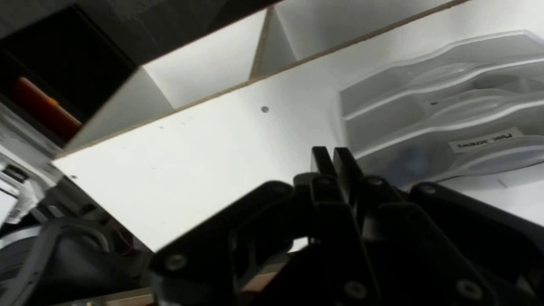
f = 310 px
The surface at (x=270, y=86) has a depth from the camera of 0.331 m.
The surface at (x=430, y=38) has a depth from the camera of 0.290 m.
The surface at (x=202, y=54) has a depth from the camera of 0.624 m.
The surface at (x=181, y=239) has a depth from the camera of 0.092 m.
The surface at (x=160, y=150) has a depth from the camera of 0.399 m.
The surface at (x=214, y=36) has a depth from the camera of 0.598 m.
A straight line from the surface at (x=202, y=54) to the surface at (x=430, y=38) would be 0.451 m long.
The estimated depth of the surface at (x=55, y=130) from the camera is 0.857 m.
